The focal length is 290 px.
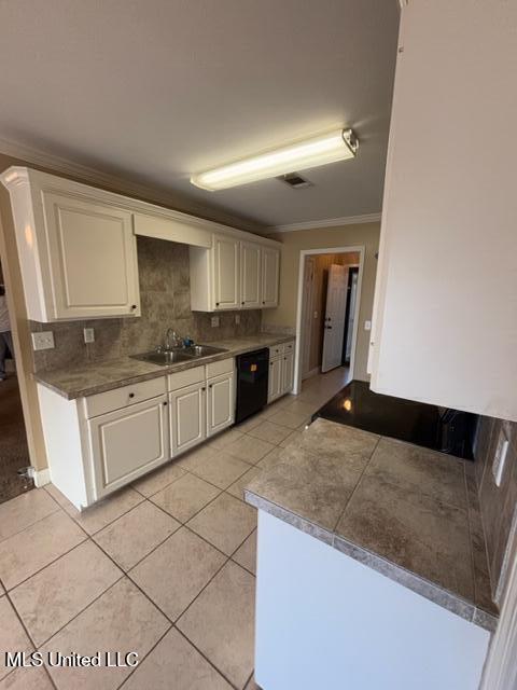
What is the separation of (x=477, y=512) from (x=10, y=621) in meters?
2.03

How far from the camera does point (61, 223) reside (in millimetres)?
1819

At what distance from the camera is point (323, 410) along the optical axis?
1.58 metres

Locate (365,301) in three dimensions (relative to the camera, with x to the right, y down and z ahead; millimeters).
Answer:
(1308, -533, 3488)

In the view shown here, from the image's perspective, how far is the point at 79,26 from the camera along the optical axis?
3.31ft

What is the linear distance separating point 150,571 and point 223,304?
2.35 m

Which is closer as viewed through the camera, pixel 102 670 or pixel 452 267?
pixel 452 267

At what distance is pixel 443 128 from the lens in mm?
535

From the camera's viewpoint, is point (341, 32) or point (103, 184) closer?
point (341, 32)

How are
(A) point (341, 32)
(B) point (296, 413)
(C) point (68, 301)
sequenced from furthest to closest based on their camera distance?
(B) point (296, 413)
(C) point (68, 301)
(A) point (341, 32)

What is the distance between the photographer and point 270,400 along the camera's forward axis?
3.69 meters

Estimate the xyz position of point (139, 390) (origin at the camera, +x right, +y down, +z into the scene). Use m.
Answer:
(-0.86, 0.33, 2.07)

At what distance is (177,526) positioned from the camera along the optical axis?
1853mm

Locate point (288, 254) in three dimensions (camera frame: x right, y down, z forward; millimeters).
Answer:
(415, -1262, 4008)

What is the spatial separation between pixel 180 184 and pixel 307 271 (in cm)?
215

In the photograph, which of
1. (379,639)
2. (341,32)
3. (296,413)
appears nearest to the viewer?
(379,639)

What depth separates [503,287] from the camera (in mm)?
513

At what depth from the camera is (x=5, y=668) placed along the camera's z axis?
3.85ft

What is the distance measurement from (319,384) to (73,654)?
4.03 meters

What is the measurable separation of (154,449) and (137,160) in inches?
84.3

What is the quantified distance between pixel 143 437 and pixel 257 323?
8.20 feet

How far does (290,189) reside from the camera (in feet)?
8.21
